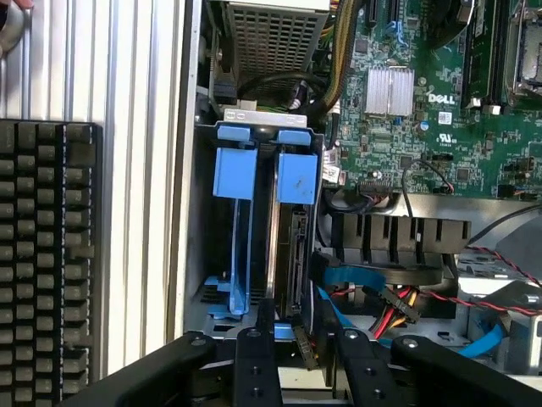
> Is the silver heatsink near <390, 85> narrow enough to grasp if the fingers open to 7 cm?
yes
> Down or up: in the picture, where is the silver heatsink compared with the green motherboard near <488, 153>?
up
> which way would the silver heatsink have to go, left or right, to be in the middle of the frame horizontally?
left
